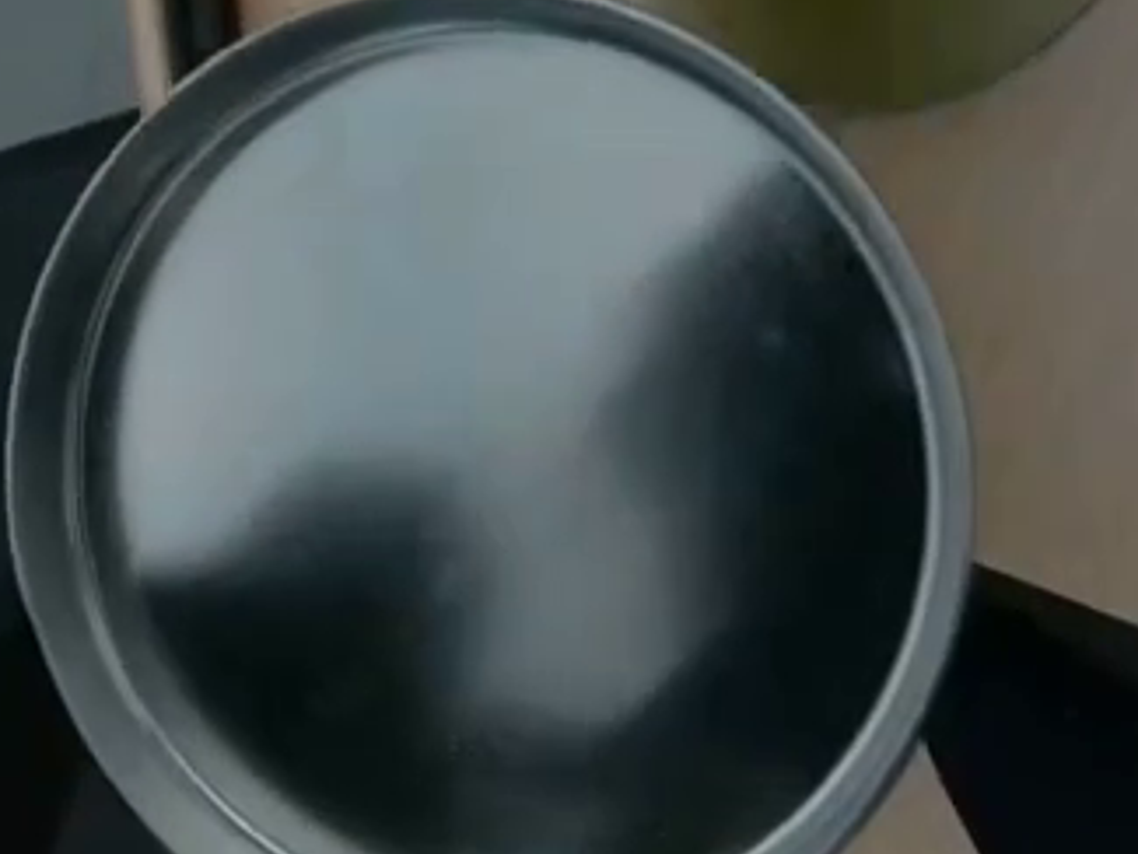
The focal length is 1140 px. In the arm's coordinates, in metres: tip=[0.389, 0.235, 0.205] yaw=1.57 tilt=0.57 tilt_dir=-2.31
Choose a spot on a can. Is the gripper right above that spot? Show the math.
Can: pixel (604, 747)
Spot straight below the gripper: (532, 608)
Offset right in the picture ~ 0.014 m
Offset up in the picture ~ -0.006 m
Picture right, in the arm's axes = (cos(yaw), sin(yaw)) = (cos(1.57), sin(1.57)) = (0.001, 1.000)
Picture up, in the arm's axes = (-sin(yaw), cos(yaw)) = (-1.000, 0.001)
Move = offset right * picture right + offset up * picture up = 0.014 * (0.001, 1.000) + (-0.006) * (-1.000, 0.001) = (0.006, 0.014) m
Goal = tip + move = (0.389, 0.235) + (0.006, 0.014) = (0.395, 0.249) m
Length of the move = sqrt(0.006**2 + 0.014**2) = 0.015 m
Lined up (within 0.02 m)? 0.015 < 0.02, so yes
